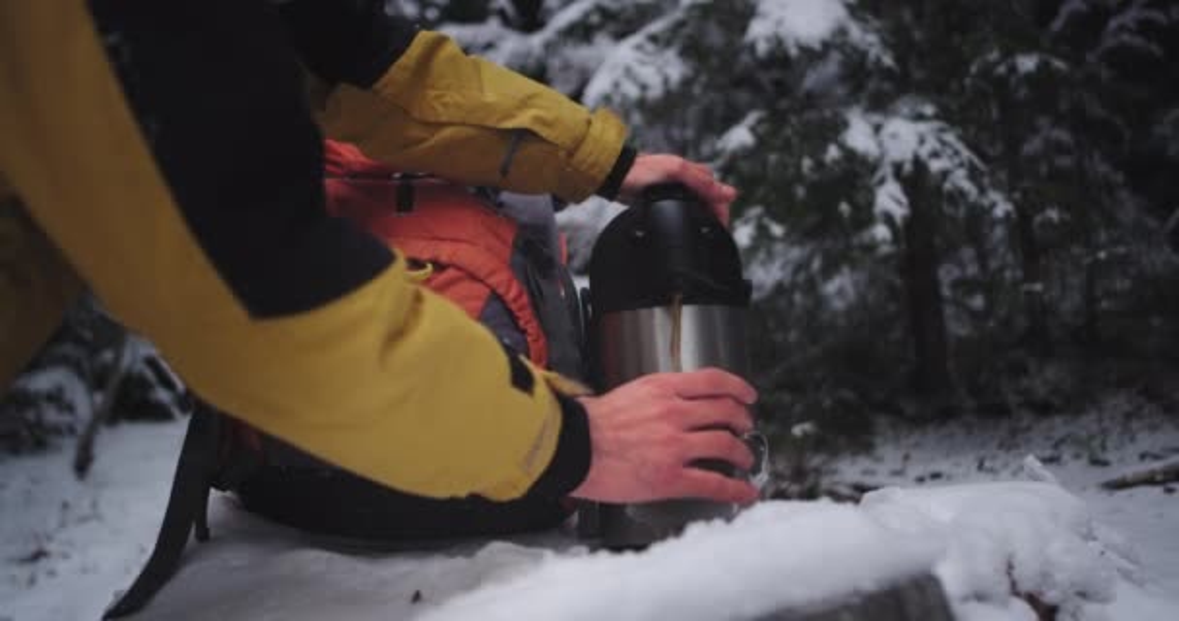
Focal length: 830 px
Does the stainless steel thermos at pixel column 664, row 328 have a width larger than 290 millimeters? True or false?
false
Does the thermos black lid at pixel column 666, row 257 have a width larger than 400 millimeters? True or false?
false
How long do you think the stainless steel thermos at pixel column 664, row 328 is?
approximately 363 millimeters
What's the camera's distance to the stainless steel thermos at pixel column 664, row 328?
approximately 812 millimeters
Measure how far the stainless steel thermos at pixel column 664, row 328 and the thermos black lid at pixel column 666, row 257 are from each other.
approximately 72 millimeters
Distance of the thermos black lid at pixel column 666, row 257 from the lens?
approximately 821 millimeters
